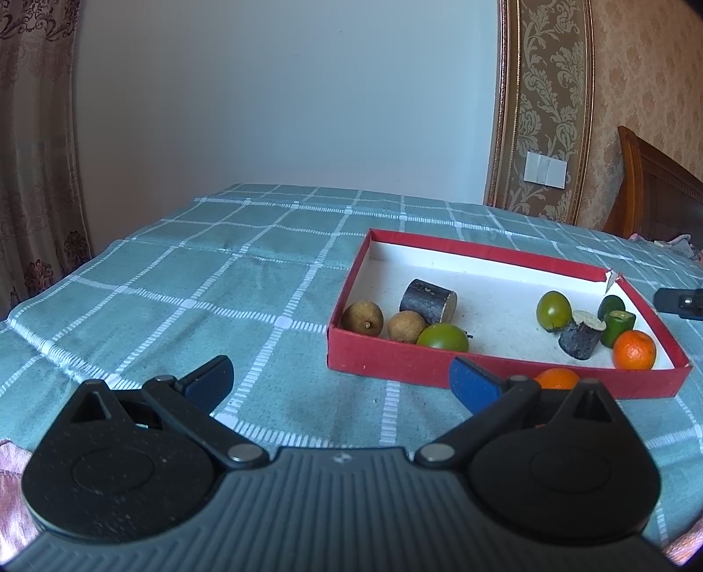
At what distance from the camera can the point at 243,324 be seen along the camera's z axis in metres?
0.246

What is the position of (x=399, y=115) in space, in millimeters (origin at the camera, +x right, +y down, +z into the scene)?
(150, -428, 774)

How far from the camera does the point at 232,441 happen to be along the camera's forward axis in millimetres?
64

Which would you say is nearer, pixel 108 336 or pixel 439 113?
pixel 108 336

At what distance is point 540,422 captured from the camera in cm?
8.1

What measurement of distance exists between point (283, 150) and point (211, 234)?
47.9cm

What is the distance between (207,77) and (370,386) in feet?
2.830

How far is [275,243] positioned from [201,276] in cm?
11.1

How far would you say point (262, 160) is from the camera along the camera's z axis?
810 mm

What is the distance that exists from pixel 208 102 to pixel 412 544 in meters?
0.928

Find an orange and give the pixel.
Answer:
(634, 350)

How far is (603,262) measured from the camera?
0.422 m

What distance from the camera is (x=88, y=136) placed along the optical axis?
0.686 m

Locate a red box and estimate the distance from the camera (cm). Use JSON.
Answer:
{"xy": [439, 370], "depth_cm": 18.4}

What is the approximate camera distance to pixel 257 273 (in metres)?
0.322

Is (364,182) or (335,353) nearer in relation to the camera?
(335,353)

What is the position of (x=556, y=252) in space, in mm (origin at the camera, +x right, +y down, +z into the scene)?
(345, -43, 443)

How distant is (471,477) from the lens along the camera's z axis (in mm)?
50

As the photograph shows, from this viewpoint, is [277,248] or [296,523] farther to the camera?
[277,248]
